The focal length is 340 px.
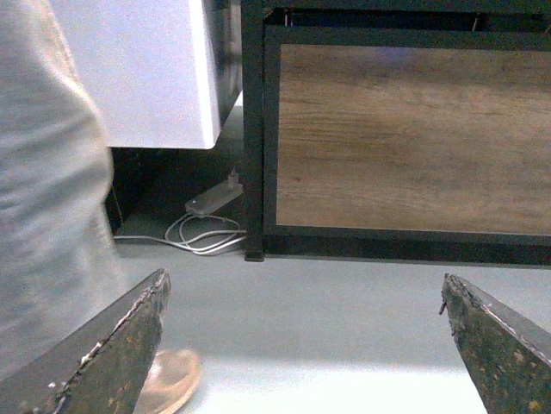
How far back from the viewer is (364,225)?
789 millimetres

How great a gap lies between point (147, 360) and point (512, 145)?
31.47 inches

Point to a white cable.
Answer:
[202, 237]

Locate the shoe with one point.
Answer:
(172, 379)

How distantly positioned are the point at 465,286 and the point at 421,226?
0.75m

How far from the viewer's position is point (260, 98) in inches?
26.21

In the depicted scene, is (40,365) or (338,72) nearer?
(40,365)

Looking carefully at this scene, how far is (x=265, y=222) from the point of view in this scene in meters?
0.80

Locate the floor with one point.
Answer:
[344,320]

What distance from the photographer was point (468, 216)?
762 millimetres

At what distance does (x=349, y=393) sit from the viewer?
23.31 inches

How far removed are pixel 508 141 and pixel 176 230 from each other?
2.707 feet

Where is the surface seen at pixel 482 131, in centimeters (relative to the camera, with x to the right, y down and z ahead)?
(40.8, -15.6, 67.0)

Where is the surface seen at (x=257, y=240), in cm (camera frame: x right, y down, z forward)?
(-4.2, 7.1, 84.1)

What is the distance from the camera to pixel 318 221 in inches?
31.18

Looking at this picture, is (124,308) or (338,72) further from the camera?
(338,72)

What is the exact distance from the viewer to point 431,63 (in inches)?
24.11

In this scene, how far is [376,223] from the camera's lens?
78.4 cm

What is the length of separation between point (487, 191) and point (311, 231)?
390 millimetres

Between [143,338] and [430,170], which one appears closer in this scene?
[143,338]
